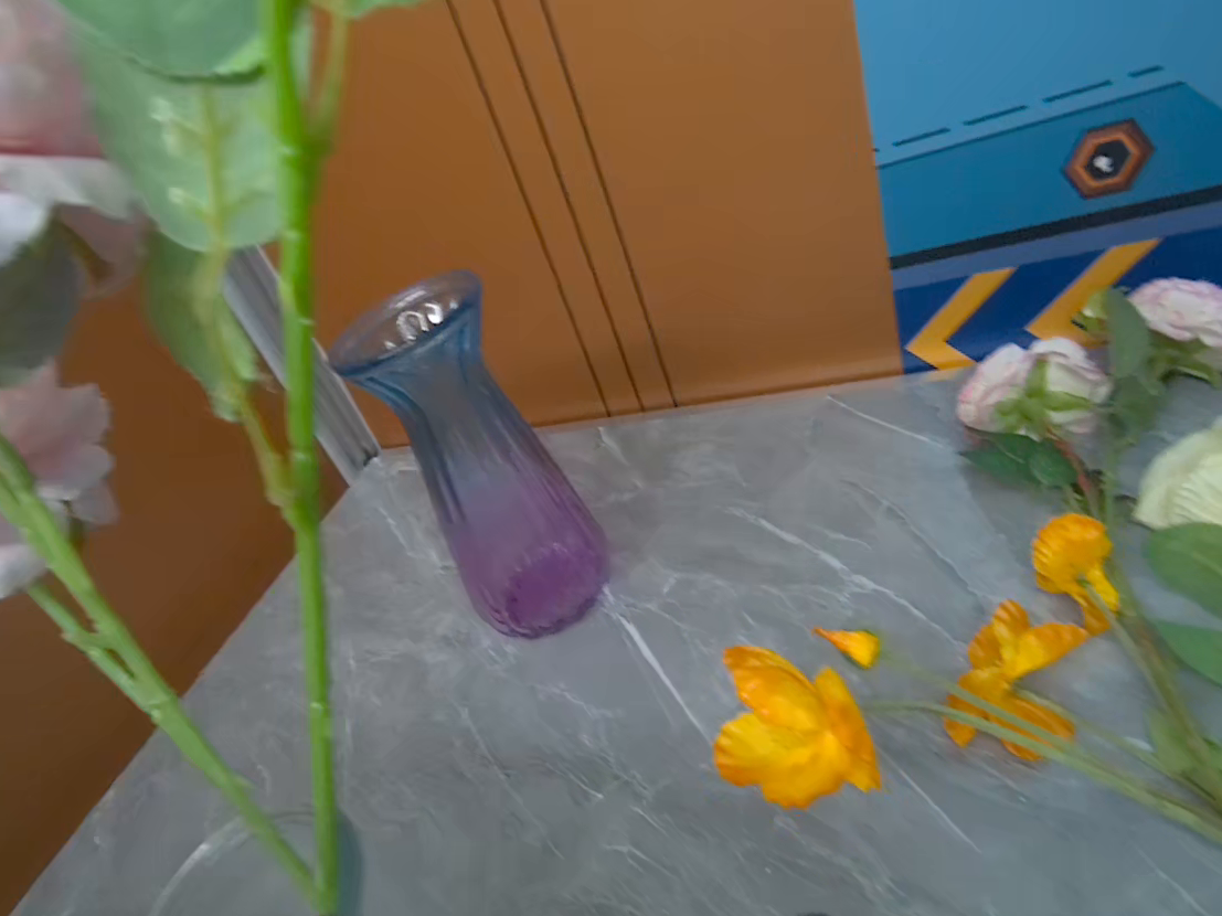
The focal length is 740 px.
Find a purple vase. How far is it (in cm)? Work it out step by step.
Pixel: (522, 533)
Opposite edges: (391, 298), (579, 617)
Span in the image = √((579 - 391)² + (617 - 298)²) = 370 px
Physical span ≈ 23.3 cm
Depth = focal length · physical span / span in the image = 740 · 23.3 / 370 = 46.6 cm
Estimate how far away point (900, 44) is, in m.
0.479
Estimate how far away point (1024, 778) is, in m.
0.334
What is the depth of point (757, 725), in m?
0.269
